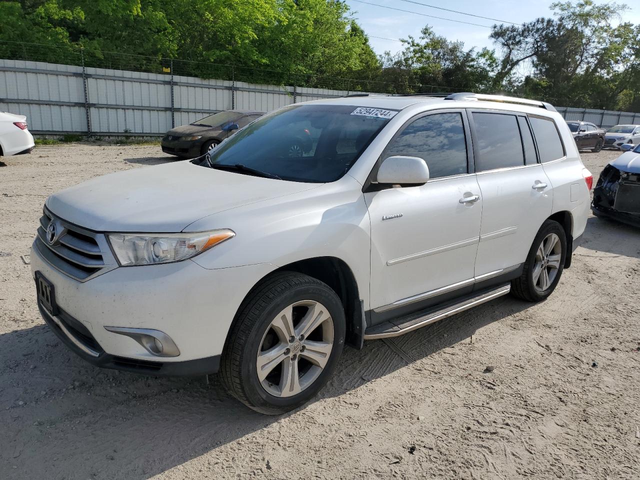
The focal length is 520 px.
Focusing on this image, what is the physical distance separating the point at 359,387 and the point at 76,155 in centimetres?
1276

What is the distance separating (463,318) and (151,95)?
17549 millimetres

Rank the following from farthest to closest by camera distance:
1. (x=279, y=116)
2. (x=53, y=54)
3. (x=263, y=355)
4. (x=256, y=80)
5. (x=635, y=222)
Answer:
(x=256, y=80), (x=53, y=54), (x=635, y=222), (x=279, y=116), (x=263, y=355)

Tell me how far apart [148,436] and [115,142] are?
1723 centimetres

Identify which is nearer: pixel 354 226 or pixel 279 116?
pixel 354 226

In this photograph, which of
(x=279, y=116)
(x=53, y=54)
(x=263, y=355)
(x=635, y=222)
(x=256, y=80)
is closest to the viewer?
(x=263, y=355)

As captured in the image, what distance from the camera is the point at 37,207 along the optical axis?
295 inches

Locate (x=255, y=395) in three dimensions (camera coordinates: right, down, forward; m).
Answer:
(-0.35, 0.85, 2.87)

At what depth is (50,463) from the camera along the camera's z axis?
8.45ft

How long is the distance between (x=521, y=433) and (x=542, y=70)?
158 ft

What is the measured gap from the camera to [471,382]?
3.56 metres

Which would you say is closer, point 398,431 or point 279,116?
point 398,431

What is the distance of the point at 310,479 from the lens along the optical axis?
258 cm

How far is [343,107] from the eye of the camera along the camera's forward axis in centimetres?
392

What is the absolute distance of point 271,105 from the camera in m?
23.0

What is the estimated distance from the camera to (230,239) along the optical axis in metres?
2.64

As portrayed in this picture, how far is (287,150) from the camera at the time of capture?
3.71 metres

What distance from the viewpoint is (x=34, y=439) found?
2744 mm

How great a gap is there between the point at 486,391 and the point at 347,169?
172cm

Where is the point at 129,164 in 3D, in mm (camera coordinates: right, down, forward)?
(-4634, -1840, 12703)

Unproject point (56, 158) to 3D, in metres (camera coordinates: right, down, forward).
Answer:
(-6.64, -2.06, 13.17)

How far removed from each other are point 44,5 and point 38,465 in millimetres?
25030

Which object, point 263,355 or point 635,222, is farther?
point 635,222
